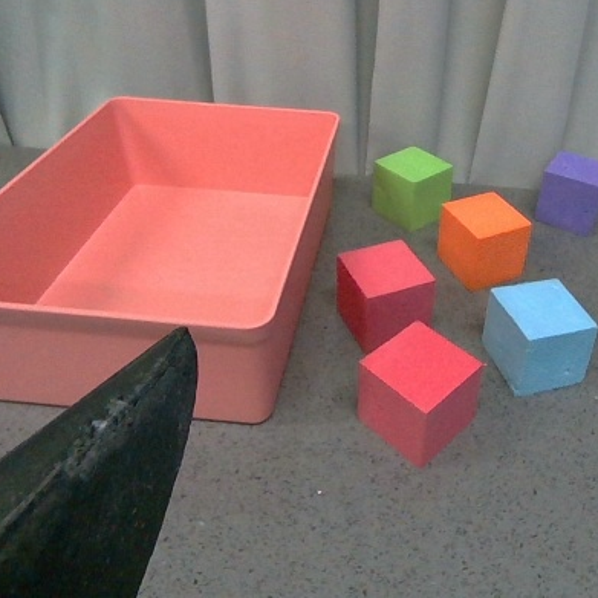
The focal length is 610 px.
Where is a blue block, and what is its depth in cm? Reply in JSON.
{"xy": [539, 334], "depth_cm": 43.0}
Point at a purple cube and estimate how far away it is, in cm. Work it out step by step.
Pixel: (577, 181)
Edges: (562, 226), (582, 156)
Size in the image = sqrt((582 - 562)^2 + (226 - 156)^2) = 73 px
Real size ≈ 7.9 cm
Depth = focal length * real size / size in the image = 610 * 7.9 / 73 = 66.0 cm
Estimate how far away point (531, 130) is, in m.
0.69
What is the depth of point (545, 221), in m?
0.67
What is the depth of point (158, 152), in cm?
66.2
